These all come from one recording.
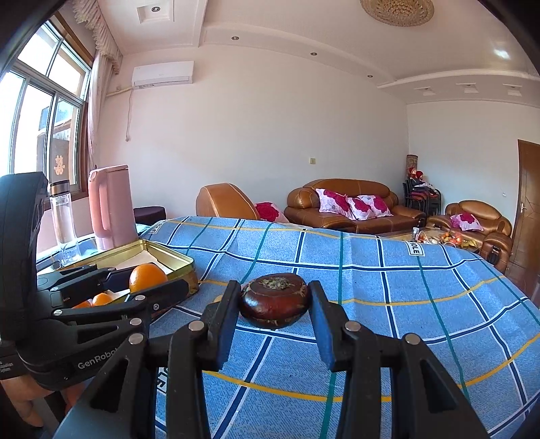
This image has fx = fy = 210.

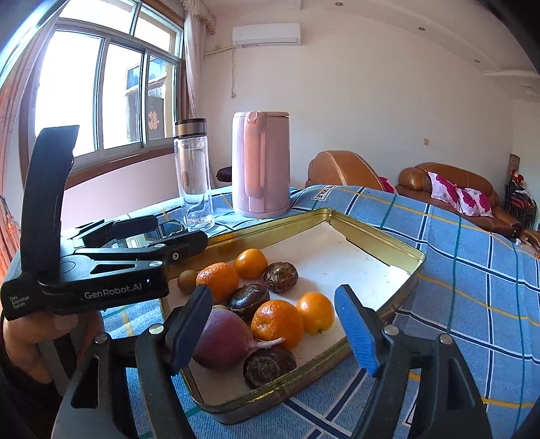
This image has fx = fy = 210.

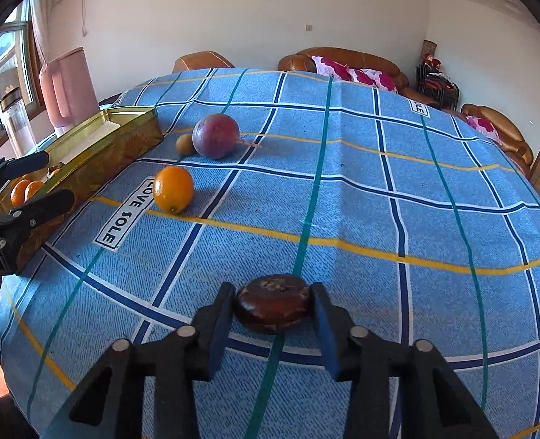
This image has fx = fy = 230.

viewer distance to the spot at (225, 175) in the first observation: 8.1 feet
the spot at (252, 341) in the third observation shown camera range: 0.4 feet
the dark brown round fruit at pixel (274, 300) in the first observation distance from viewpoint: 0.3 feet
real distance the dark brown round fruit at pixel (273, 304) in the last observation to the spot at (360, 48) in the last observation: 11.4 feet
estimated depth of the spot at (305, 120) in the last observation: 1.0 feet
